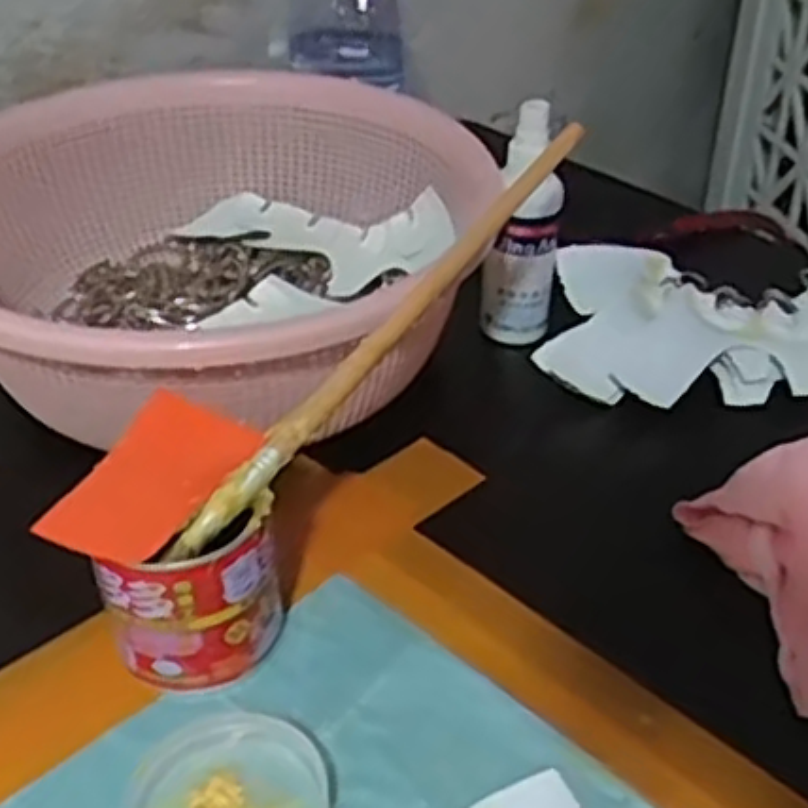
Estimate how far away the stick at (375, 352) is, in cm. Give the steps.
Edges: (578, 122), (175, 560)
Physical span: about 23.7 cm
Span in pixels = sqrt((578 - 175)^2 + (560 - 122)^2) = 595 px
Focal length: about 1080 px
Depth = focal length * physical span / span in pixels = 1080 * 23.7 / 595 = 43.0 cm
